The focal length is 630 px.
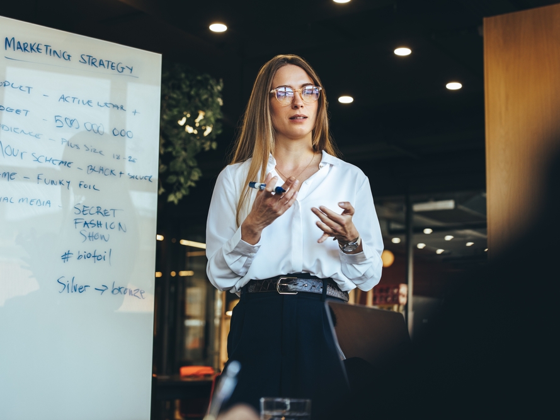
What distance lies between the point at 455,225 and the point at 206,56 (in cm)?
382

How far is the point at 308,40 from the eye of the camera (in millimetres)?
4777

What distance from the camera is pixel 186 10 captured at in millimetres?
3816

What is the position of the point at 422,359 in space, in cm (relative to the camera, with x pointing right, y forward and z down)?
(15, 64, 15)

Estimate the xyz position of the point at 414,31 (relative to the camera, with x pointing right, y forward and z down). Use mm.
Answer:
(900, 4235, -1196)

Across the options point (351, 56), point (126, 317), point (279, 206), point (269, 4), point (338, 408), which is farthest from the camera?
point (351, 56)

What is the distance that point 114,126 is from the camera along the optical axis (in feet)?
7.55

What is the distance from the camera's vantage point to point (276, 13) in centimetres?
387

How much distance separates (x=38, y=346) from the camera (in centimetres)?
206

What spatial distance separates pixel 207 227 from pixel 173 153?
243cm

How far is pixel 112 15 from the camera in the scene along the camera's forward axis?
4223mm

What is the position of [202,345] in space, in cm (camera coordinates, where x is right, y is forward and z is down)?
(-111, 906, 194)

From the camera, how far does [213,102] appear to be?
4.26 meters

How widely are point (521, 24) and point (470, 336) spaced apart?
213 cm

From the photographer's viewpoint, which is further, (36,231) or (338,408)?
(36,231)

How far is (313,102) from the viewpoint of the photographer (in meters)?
1.84

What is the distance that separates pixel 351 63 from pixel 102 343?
10.5 ft

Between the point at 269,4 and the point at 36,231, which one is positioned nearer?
the point at 36,231

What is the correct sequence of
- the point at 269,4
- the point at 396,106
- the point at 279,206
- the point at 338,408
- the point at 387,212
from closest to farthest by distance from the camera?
the point at 338,408
the point at 279,206
the point at 269,4
the point at 396,106
the point at 387,212

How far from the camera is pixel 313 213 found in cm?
164

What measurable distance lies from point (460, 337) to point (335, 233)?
37.8 inches

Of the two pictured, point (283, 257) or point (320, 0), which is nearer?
point (283, 257)

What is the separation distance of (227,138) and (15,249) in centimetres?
548
